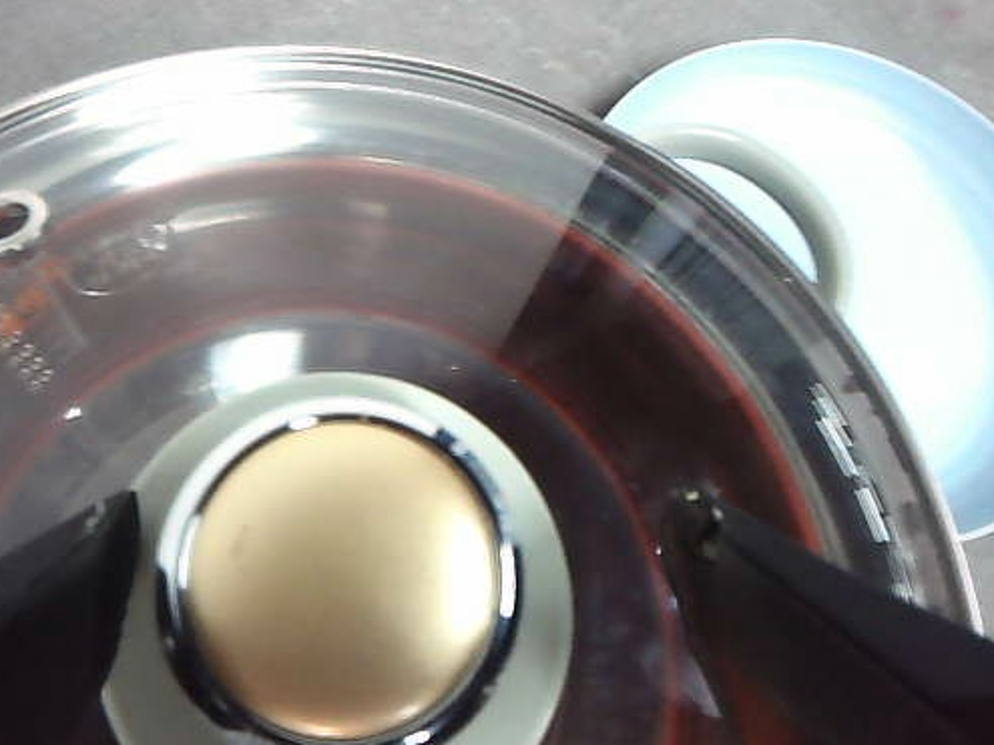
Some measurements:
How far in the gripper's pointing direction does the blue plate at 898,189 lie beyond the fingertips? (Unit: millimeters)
262 mm.
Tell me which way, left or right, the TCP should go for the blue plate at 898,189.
Right.
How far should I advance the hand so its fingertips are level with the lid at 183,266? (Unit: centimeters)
7.6 cm.
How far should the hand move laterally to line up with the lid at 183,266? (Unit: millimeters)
Left: 48 mm.
